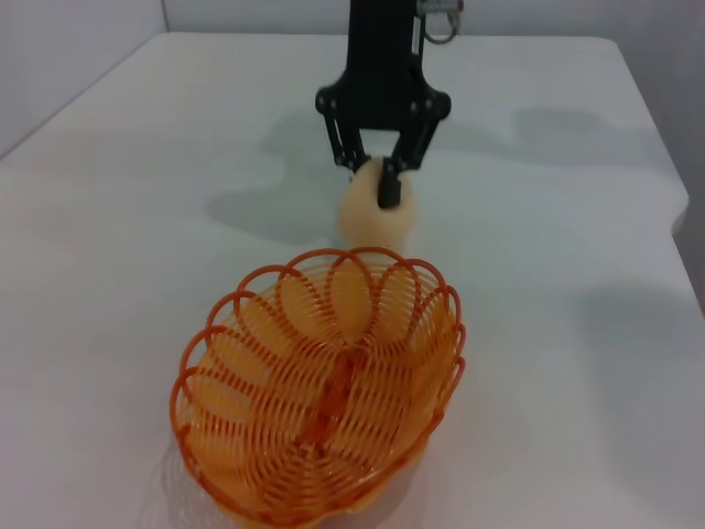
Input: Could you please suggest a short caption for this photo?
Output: Robot gripper above a tabletop
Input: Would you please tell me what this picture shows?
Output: A black robotic gripper is at a pale, rounded object on a white surface, with an empty orange woven basket in front of it.
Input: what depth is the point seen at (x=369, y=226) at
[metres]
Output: 0.439 metres
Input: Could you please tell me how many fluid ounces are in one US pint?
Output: 16 US fluid ounces
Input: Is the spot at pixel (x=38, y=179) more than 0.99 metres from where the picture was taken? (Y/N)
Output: N
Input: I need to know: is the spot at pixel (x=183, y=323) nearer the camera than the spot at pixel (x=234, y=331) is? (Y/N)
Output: N
